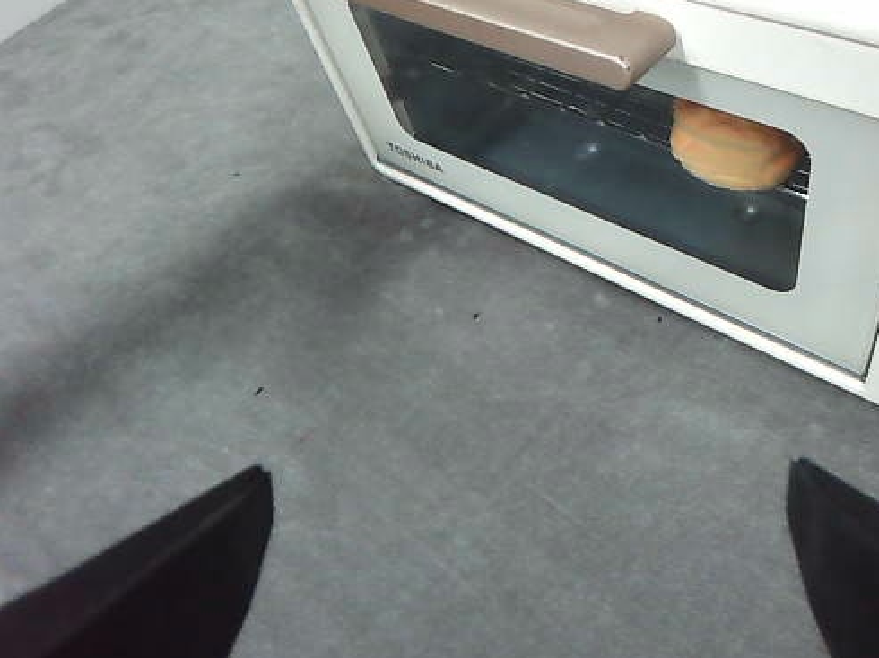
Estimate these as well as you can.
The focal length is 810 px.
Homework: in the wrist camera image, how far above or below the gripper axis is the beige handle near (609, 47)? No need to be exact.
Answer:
Up: 5 centimetres
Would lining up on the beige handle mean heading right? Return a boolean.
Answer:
True
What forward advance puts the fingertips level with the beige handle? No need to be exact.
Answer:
16 centimetres
